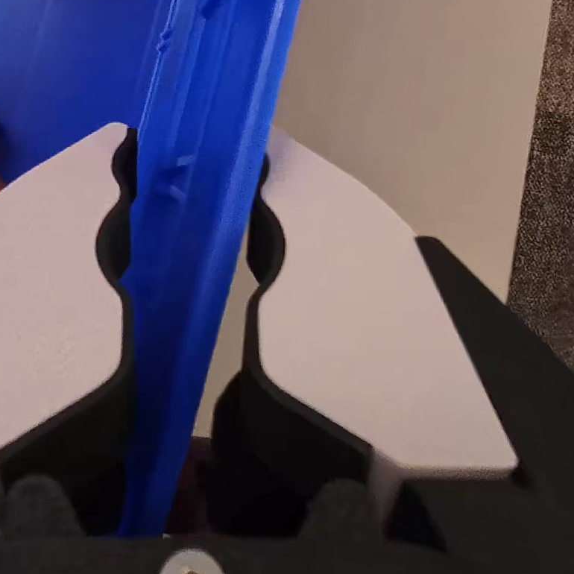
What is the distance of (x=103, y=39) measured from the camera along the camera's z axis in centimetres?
17.4

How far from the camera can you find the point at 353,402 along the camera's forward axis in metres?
0.075

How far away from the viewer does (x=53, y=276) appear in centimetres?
8.3

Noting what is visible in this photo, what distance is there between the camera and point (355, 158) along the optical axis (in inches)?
8.29
